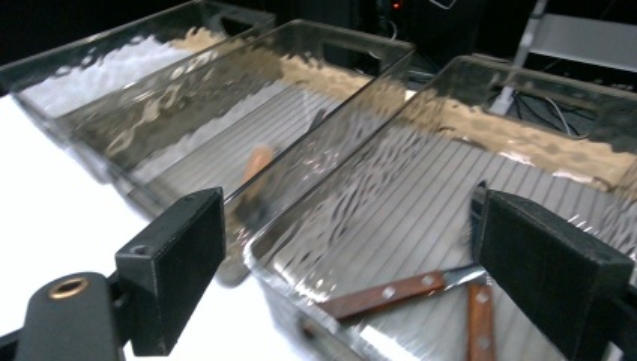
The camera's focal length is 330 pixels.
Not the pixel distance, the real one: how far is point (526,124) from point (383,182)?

I'd say 141 mm.

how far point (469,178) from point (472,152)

My estimate is 36 mm.

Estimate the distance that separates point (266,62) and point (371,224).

They're about 226 mm apart.

